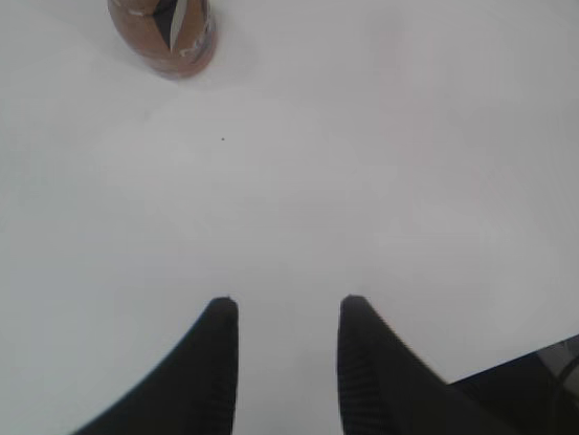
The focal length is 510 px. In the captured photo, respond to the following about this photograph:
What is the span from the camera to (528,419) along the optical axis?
1.329 ft

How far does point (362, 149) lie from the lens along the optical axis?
15.18 inches

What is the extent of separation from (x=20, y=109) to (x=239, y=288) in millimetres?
208

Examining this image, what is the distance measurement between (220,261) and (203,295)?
2.8 cm

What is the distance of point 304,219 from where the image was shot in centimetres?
38.7

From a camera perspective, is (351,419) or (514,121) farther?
(514,121)

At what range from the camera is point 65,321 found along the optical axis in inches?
15.17

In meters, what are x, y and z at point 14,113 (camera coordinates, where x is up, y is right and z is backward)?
(0.076, -0.202, -0.374)

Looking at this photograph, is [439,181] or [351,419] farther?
[439,181]

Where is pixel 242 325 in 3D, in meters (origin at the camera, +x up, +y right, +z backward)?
(-0.081, -0.036, -0.391)

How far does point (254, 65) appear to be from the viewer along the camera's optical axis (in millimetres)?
379

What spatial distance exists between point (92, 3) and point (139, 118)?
90 mm

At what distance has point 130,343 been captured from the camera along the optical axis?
1.274 feet

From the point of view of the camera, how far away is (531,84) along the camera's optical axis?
0.387 metres

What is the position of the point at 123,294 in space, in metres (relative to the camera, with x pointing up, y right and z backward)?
(-0.057, -0.124, -0.386)

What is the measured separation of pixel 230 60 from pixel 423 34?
144mm

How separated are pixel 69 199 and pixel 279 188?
6.11 inches

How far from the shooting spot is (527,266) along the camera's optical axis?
39.7 centimetres

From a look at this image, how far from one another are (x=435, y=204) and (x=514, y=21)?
0.148 m

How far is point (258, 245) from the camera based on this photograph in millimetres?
387
